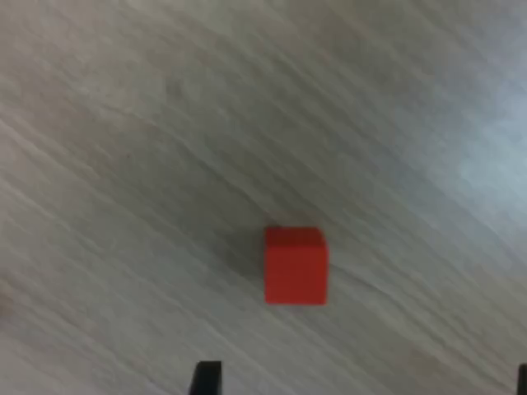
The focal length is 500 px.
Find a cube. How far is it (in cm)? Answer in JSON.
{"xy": [295, 250], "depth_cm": 19.8}
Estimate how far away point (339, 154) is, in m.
0.217
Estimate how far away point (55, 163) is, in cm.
21.4
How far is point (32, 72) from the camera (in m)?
0.205
